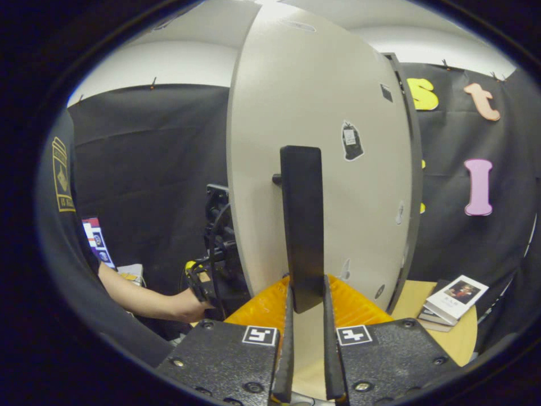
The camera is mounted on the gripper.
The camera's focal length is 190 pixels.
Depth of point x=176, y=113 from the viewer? Estimated at 853 mm.
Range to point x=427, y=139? The depth is 566 mm.
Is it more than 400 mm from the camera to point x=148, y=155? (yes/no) Yes
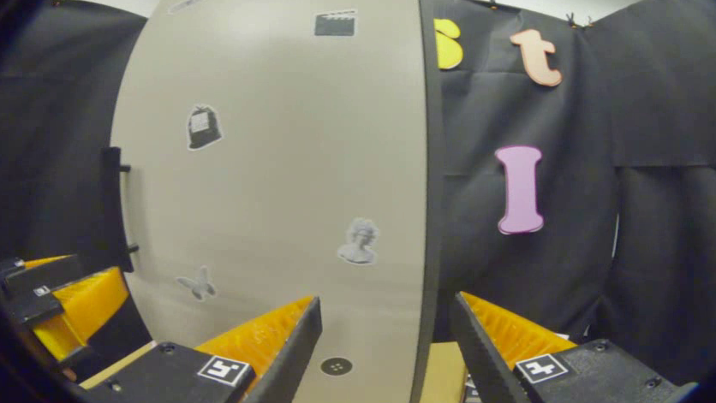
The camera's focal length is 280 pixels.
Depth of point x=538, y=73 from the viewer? Estimated at 455 mm.
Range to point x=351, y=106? The depth is 161 mm.
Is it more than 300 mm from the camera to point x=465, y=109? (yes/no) Yes
